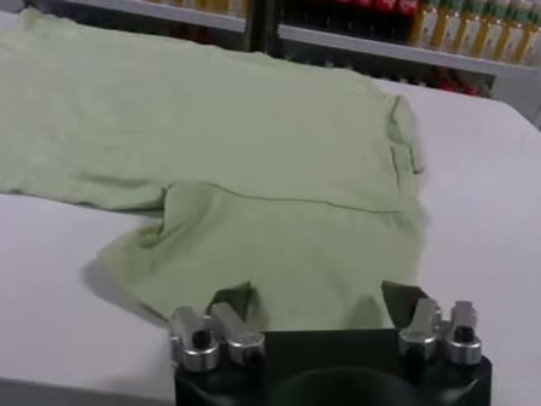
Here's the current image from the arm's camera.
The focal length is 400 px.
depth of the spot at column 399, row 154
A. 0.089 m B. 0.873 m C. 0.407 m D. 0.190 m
C.
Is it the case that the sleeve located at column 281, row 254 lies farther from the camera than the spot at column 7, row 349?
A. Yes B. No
A.
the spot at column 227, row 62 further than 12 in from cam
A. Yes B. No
A.
